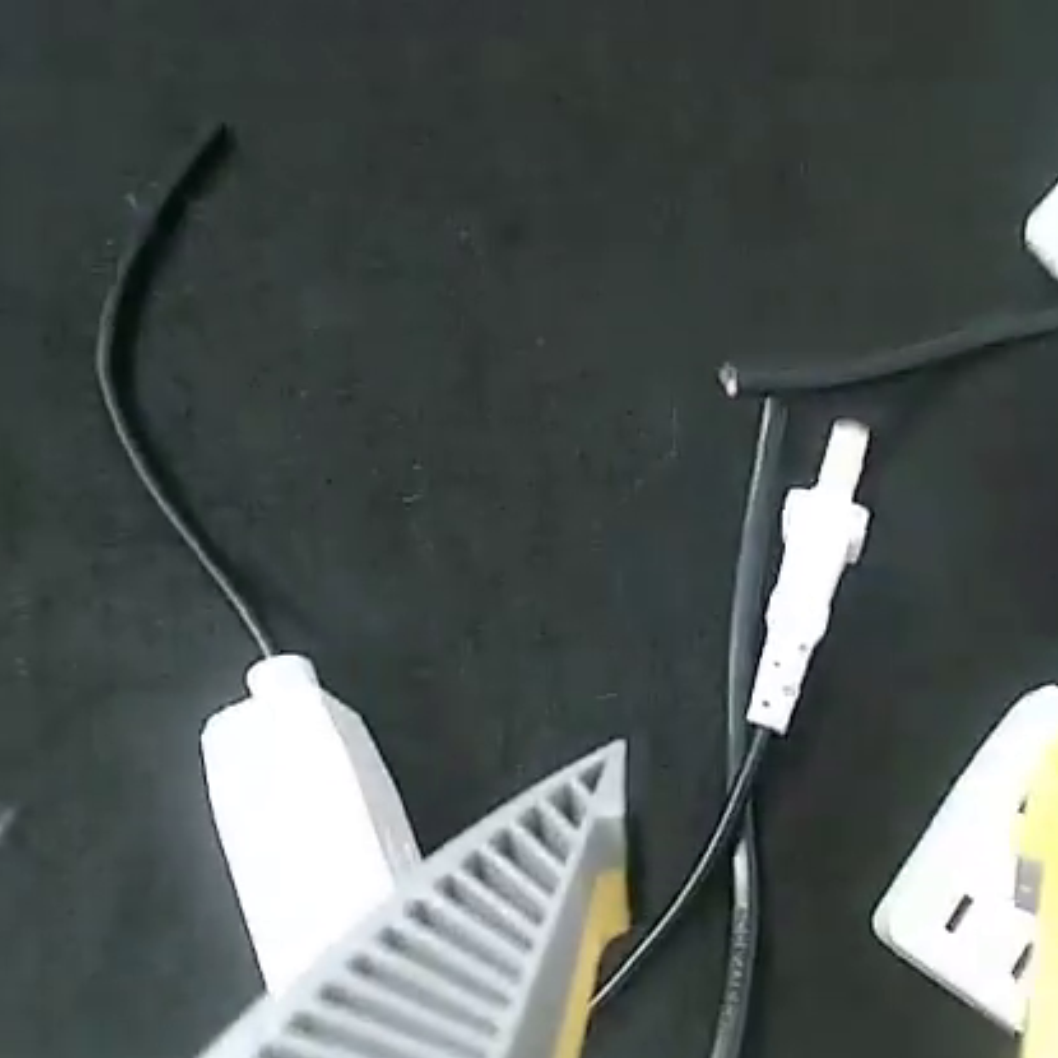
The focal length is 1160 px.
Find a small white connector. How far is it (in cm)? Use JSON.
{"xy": [822, 521], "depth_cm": 19.3}
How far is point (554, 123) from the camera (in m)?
0.23
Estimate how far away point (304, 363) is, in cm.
21.5
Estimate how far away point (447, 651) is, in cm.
20.1
